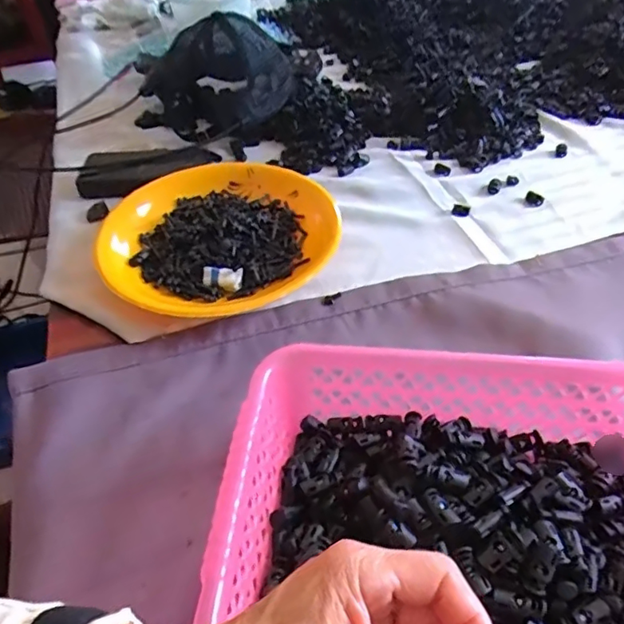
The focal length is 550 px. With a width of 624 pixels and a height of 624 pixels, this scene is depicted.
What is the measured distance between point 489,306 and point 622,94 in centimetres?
49.1

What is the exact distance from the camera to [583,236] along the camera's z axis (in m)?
0.596

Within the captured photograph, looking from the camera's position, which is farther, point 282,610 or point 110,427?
point 110,427

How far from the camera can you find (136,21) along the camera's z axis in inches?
43.53

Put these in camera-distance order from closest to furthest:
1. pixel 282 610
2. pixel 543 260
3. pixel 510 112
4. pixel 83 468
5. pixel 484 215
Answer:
pixel 282 610 → pixel 83 468 → pixel 543 260 → pixel 484 215 → pixel 510 112

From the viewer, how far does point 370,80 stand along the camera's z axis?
0.883 metres

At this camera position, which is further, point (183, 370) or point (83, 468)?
point (183, 370)

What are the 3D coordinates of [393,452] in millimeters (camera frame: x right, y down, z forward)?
(56, 96, 375)

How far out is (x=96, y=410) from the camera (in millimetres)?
460

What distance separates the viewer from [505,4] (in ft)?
3.096

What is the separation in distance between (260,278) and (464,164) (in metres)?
0.323

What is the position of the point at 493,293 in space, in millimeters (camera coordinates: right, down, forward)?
(171, -18, 519)

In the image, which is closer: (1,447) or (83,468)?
(83,468)

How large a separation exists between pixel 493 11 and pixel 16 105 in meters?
1.222

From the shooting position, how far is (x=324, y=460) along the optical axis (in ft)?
1.288

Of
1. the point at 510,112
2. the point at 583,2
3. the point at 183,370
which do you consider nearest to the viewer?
the point at 183,370

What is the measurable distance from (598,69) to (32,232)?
35.52 inches

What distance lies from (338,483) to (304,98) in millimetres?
580

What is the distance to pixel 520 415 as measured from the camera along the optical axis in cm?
40.3

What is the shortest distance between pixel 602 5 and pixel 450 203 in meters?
0.533

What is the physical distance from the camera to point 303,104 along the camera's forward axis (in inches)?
30.23

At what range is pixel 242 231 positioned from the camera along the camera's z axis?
1.909 feet

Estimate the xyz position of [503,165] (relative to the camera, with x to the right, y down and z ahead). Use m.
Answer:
(0.240, -0.183, 0.687)
